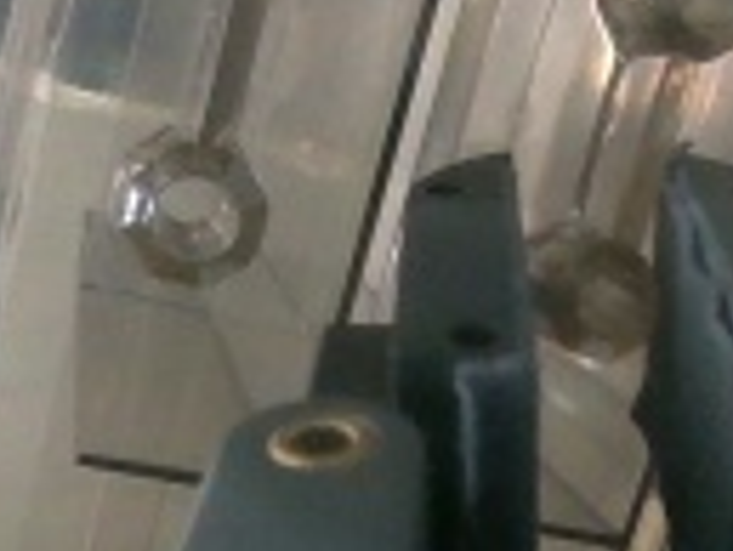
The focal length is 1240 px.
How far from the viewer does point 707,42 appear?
92 mm

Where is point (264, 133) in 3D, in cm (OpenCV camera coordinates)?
(-0.7, -1.1, 9.5)

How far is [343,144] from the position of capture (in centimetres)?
9.3

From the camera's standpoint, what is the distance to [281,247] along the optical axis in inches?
3.59

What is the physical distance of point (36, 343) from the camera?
3.55 inches

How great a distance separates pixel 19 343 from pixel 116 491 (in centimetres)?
1.3

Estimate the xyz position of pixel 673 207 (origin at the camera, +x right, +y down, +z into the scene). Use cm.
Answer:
(2.4, -0.5, 9.7)

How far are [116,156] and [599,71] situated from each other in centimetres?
3.7

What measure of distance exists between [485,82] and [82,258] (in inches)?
1.26

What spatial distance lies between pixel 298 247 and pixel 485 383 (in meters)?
0.02

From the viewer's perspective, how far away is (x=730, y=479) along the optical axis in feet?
0.28

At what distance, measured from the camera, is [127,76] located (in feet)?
0.31

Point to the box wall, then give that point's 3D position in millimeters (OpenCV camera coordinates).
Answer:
(122, 355), at (-17, 6, 91)

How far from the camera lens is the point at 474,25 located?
91mm

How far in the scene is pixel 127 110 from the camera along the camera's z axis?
94mm
